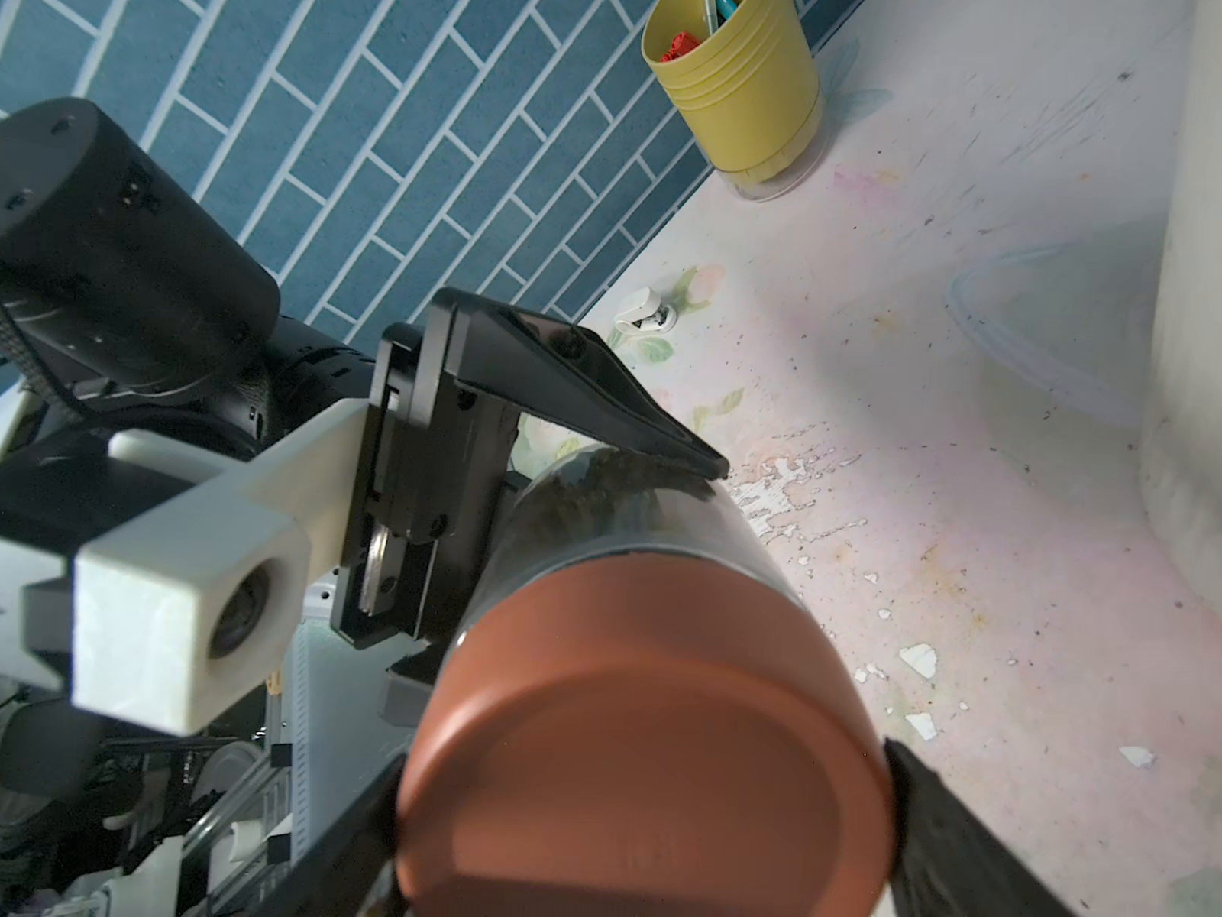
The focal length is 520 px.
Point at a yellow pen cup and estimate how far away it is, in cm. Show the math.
Pixel: (744, 85)
Endpoints: (670, 99), (823, 99)
Apparent size = 823 - 670 = 153 px
Real size ≈ 13.2 cm
Distance from the camera = focal length * real size / apparent size = 520 * 13.2 / 153 = 44.9 cm
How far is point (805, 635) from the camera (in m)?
0.081
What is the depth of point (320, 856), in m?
0.070
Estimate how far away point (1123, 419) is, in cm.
30.4
